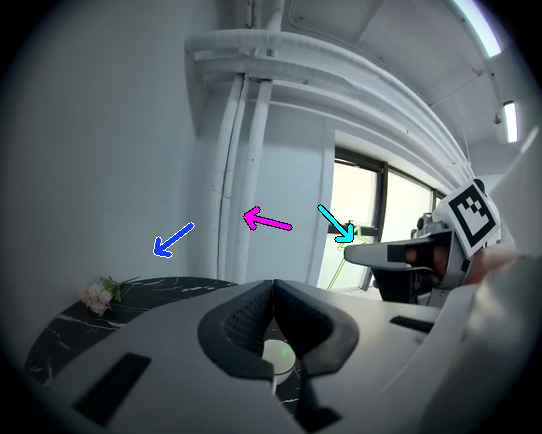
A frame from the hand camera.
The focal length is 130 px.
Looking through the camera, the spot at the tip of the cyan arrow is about 57 in away.
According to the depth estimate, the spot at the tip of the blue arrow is 25 in from the camera.
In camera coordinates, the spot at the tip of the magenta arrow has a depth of 31 in.
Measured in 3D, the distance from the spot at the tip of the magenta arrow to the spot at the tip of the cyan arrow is 52 in.
